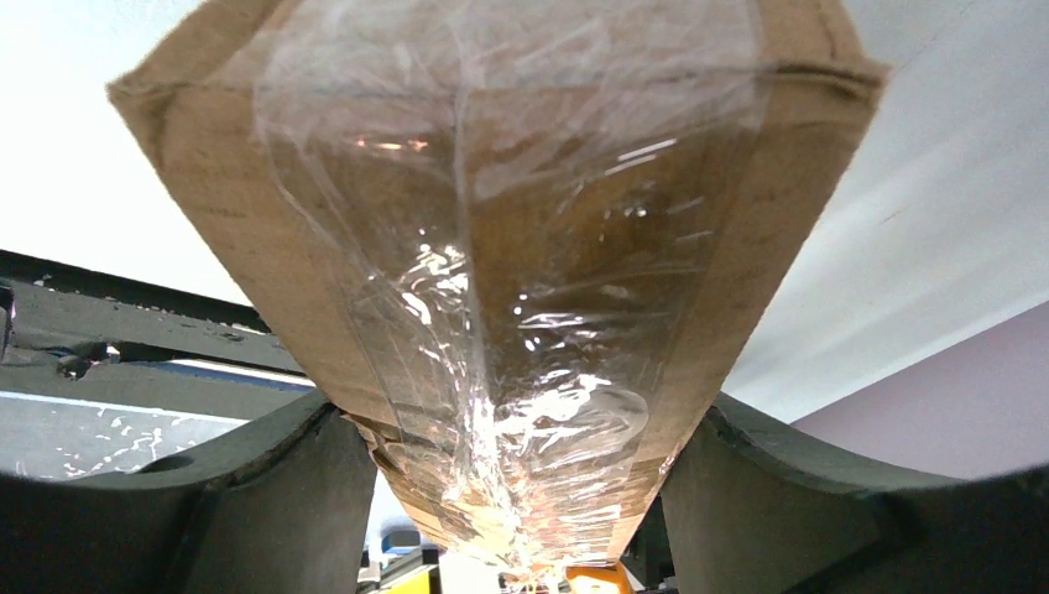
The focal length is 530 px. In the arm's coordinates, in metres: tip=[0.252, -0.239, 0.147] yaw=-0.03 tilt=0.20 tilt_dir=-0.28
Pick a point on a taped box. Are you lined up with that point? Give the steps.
Taped box: pixel (500, 188)
Where the gripper would land: (519, 361)
Error right in the image ≈ -0.008 m
Error up in the image ≈ 0.093 m
Image right, in the arm's axes = (cos(yaw), sin(yaw)) = (cos(-0.03), sin(-0.03)) = (1.000, -0.030)
Image up, in the arm's axes = (-sin(yaw), cos(yaw)) = (0.030, 1.000)
Move = error right × image right + error up × image up = -0.008 × (1.000, -0.030) + 0.093 × (0.030, 1.000) = (-0.005, 0.093) m
Goal = tip + move = (0.252, -0.239) + (-0.005, 0.093) = (0.247, -0.146) m
Length of the move = √((-0.005)² + 0.093²) = 0.093 m
Lined up (within 0.02 m)? 0.093 ≥ 0.02, so no
